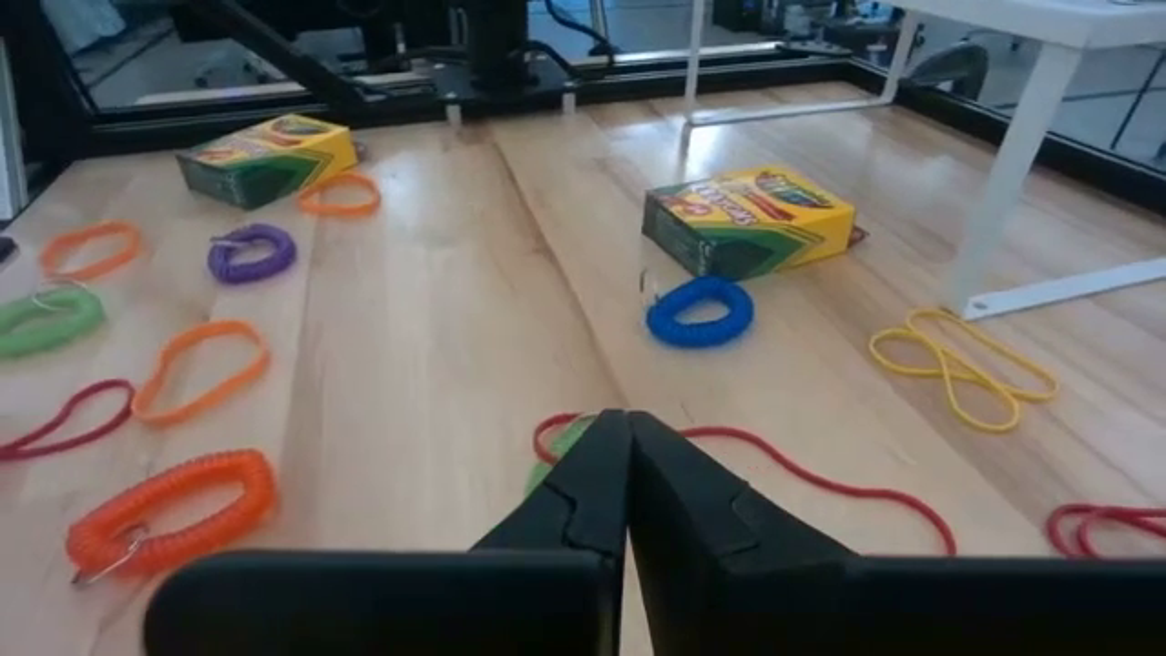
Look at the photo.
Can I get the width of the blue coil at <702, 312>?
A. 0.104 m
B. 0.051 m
B. 0.051 m
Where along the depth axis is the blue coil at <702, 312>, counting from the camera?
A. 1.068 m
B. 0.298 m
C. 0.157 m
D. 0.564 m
B. 0.298 m
